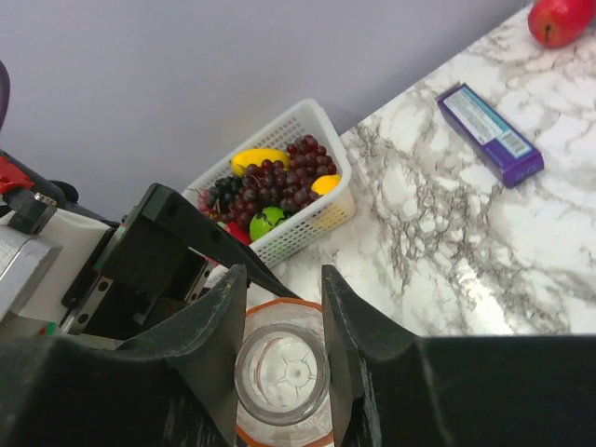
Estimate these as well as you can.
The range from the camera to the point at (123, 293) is 9 inches.
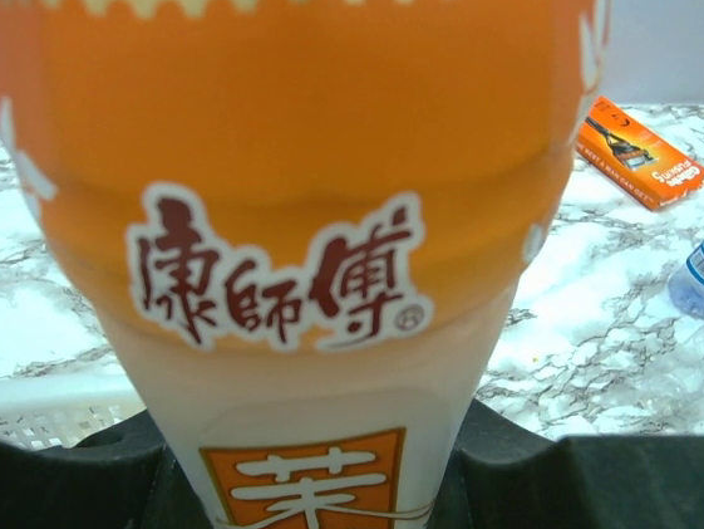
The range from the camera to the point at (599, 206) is 23 inches.
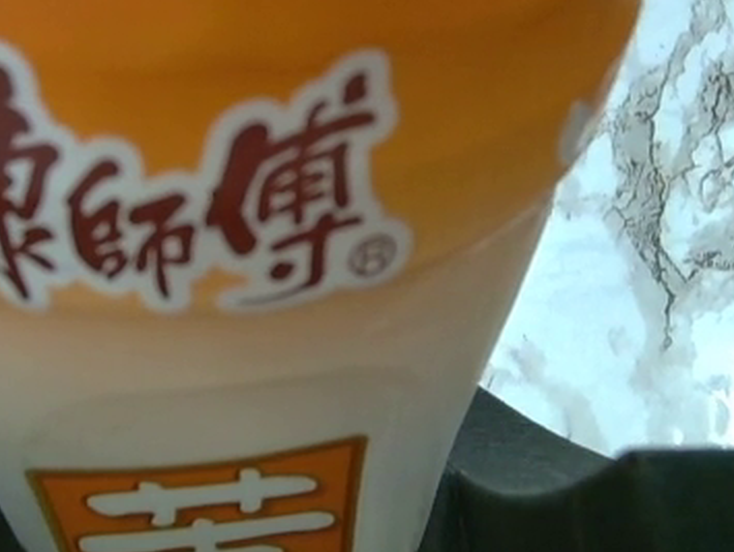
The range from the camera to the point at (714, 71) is 12 inches.
